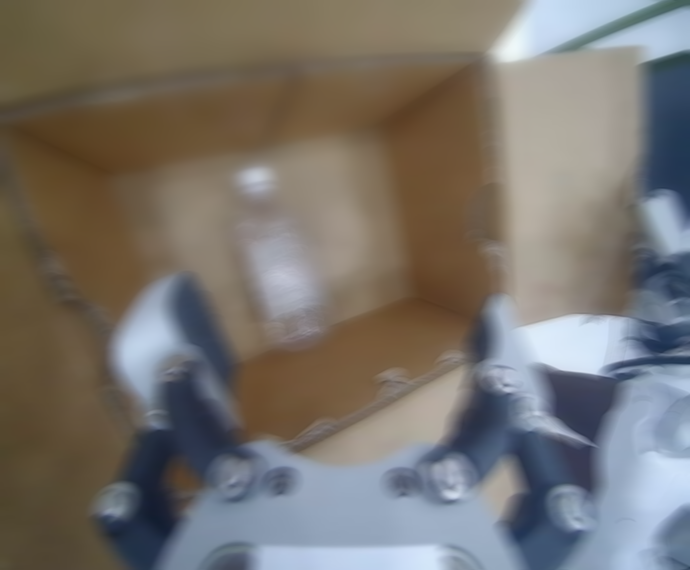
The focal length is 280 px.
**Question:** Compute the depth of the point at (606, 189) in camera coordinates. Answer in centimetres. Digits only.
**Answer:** 22.3

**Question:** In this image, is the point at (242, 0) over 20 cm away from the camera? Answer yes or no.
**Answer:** No

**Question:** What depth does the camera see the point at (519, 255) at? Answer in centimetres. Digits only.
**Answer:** 25.1

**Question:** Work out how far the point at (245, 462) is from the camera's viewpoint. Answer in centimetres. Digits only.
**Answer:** 6.3

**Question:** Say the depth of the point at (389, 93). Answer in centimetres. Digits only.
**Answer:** 23.0

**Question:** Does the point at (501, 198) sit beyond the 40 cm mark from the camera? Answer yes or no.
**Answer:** No

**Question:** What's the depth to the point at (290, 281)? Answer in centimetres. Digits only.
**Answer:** 29.6

